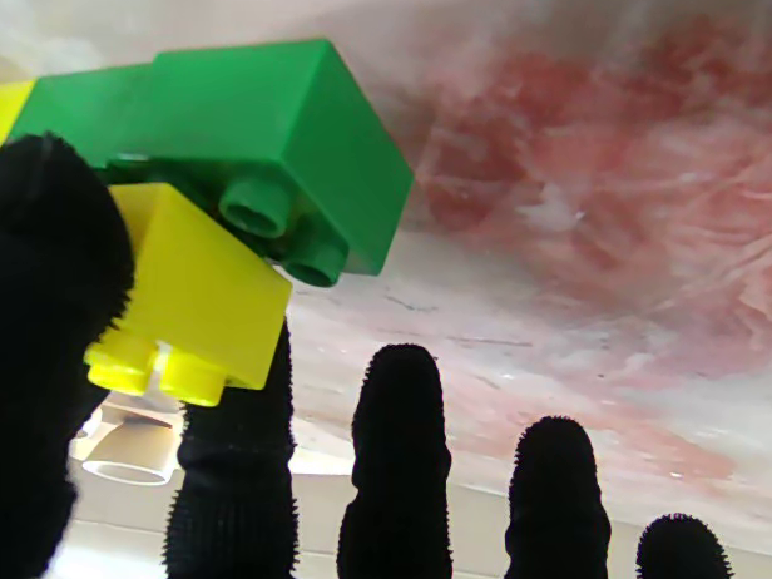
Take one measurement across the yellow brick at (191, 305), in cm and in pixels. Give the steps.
Real size ≈ 2.9 cm
Edge pixels: (177, 398), (205, 213)
Size in the image = sqrt((205 - 177)^2 + (398 - 213)^2) = 187 px
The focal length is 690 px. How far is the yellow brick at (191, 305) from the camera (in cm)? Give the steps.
Distance from the camera = focal length * real size / size in the image = 690 * 2.9 / 187 = 10.7 cm
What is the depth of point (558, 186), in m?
0.12
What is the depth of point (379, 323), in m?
0.21
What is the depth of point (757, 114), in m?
0.09
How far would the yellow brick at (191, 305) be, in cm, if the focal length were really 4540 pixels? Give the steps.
Distance from the camera = focal length * real size / size in the image = 4540 * 2.9 / 187 = 70.4 cm
